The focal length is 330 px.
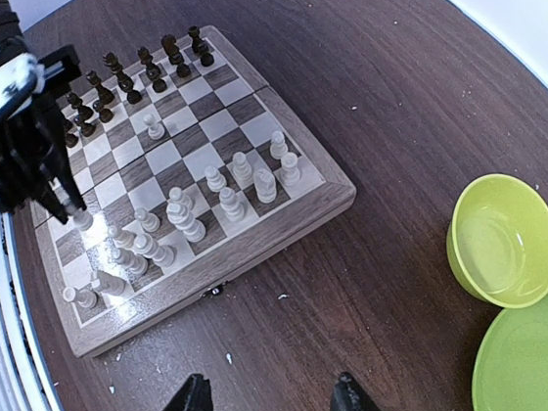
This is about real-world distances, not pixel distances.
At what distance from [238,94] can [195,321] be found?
0.221 metres

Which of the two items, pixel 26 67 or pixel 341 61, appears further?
pixel 341 61

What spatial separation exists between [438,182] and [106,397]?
14.77 inches

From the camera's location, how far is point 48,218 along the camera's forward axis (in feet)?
0.942

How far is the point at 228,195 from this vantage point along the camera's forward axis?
0.261 metres

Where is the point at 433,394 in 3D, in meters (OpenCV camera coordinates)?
(0.135, 0.157, 0.225)

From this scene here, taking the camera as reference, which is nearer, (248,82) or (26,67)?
(26,67)

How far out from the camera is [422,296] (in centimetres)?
25.9

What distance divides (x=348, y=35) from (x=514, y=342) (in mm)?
394

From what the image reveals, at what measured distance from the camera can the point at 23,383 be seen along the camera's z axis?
0.244 meters

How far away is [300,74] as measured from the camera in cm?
36.1

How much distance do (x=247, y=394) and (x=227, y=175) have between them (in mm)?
187

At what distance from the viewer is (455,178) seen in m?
0.298

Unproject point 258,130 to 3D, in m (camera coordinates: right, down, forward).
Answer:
(-0.014, -0.069, 0.304)

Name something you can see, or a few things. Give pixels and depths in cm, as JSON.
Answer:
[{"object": "green bowl", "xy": [502, 238], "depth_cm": 25.9}, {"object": "green plate", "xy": [528, 370], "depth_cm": 21.6}]

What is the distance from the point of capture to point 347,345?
0.249 meters

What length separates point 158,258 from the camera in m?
0.255

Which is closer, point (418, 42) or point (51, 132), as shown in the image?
point (51, 132)
